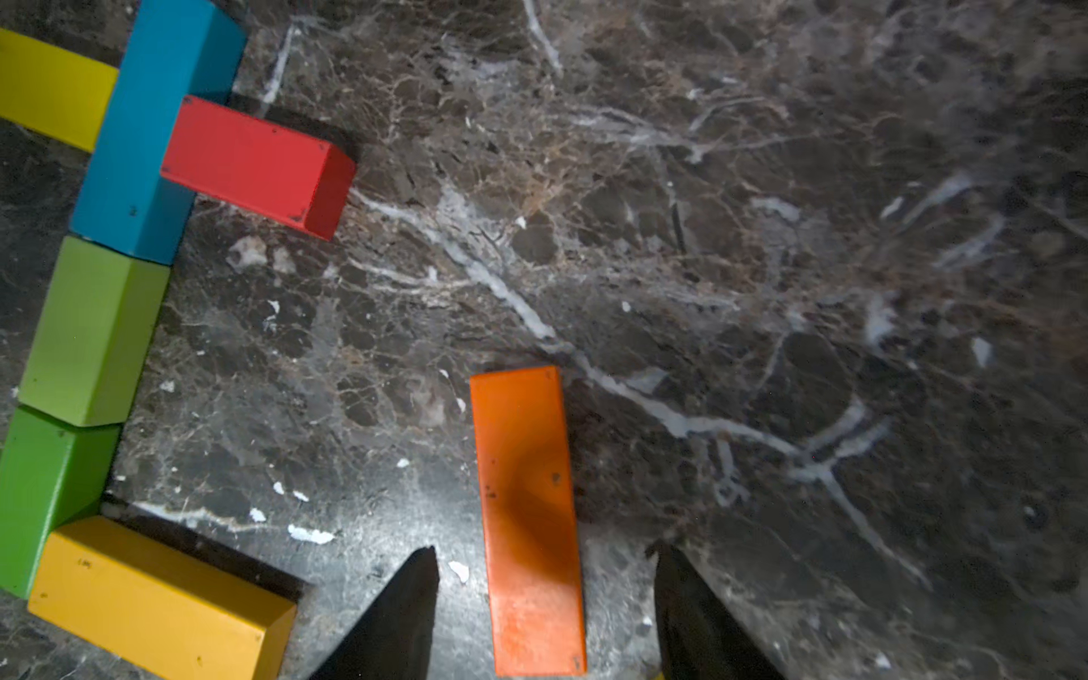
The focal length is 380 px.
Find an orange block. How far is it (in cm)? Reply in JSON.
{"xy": [527, 459], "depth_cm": 12.0}
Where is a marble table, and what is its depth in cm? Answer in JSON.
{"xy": [764, 294], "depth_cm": 12.7}
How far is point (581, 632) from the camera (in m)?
0.117
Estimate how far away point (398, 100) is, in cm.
14.2
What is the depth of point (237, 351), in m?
0.147
